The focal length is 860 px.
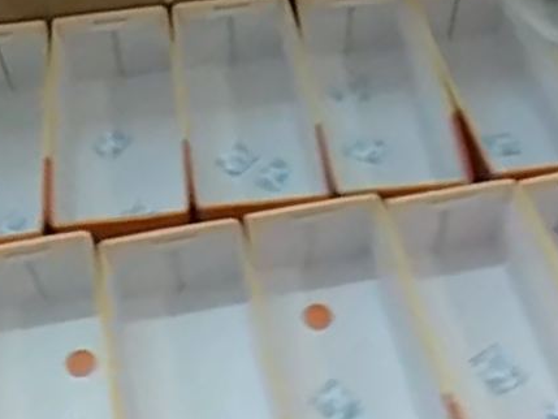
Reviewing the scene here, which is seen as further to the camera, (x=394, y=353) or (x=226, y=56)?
(x=226, y=56)

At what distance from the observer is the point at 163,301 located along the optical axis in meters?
0.806

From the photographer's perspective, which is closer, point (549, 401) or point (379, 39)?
point (549, 401)

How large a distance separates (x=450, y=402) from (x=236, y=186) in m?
0.324

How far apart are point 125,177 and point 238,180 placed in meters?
0.121

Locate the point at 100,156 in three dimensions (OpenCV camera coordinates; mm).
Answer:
(-191, -56, 908)

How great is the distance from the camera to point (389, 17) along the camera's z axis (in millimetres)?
935

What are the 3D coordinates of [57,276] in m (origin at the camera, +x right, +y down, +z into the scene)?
(-0.203, 0.062, 0.780)

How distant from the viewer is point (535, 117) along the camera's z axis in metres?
0.907

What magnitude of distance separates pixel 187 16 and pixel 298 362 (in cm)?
39.0

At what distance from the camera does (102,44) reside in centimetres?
92.7

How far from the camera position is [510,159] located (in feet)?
2.955

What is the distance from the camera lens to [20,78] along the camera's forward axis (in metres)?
0.947

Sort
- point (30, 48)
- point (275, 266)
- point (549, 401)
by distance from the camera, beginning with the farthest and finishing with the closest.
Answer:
point (30, 48)
point (275, 266)
point (549, 401)

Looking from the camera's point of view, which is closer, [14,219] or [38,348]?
[38,348]

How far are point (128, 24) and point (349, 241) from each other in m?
0.343

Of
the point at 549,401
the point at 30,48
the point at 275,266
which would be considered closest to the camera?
the point at 549,401

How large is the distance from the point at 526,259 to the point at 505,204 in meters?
0.052

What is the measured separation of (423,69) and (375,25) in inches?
2.85

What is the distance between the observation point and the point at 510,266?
794 millimetres

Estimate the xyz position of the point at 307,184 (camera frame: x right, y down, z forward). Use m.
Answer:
(0.030, -0.026, 0.888)

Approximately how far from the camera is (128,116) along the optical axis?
93.0cm

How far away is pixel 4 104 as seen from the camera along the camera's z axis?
3.127ft
